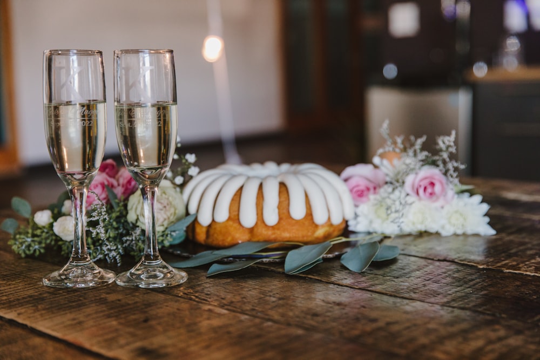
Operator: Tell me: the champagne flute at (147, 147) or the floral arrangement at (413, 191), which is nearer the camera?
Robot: The champagne flute
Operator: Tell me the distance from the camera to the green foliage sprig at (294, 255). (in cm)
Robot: 106.0 centimetres
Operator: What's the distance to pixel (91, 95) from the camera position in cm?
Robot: 97.7 centimetres
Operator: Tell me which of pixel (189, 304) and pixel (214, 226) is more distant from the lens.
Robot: Pixel (214, 226)
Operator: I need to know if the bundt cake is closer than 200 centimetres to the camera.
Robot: Yes
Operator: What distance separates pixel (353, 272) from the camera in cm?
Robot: 104.1 centimetres
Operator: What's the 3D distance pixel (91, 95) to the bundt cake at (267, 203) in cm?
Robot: 25.9 centimetres
